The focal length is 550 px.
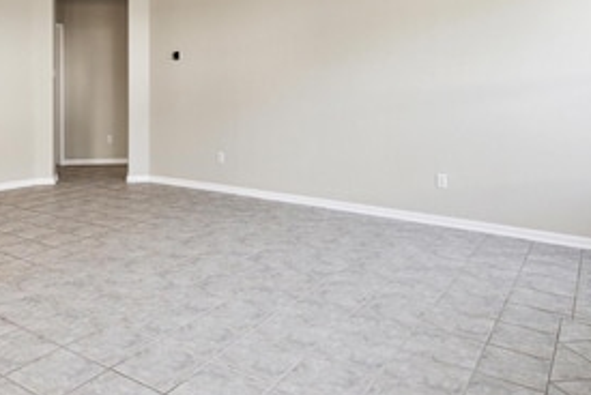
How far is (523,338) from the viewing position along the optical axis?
3.09m

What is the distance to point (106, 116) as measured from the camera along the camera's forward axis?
7.75 meters

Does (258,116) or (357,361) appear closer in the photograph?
(357,361)

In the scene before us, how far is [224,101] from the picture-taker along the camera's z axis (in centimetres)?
603

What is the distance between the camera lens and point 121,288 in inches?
130

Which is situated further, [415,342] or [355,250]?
[355,250]

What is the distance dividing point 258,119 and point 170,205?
131cm

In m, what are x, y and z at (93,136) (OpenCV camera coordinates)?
(-3.06, -0.91, 7.79)

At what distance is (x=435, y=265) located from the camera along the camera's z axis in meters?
4.11

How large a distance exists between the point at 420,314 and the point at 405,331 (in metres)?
0.26

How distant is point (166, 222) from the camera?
15.9ft

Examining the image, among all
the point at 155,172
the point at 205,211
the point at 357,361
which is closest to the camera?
the point at 357,361

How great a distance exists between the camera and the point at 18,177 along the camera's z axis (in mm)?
5997

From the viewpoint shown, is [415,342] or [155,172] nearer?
[415,342]

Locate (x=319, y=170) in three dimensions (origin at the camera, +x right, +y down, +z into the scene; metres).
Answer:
(0.18, -0.30, 5.61)

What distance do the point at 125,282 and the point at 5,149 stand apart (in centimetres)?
345

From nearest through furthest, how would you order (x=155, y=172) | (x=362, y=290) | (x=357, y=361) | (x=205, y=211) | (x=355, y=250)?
1. (x=357, y=361)
2. (x=362, y=290)
3. (x=355, y=250)
4. (x=205, y=211)
5. (x=155, y=172)

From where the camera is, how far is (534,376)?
108 inches

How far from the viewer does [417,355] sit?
282 centimetres

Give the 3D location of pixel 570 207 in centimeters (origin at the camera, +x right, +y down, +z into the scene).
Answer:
(200, 1, 470)

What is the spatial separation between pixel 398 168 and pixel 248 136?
1.63m

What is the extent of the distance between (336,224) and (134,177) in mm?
2809

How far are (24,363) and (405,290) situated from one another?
2.18 metres
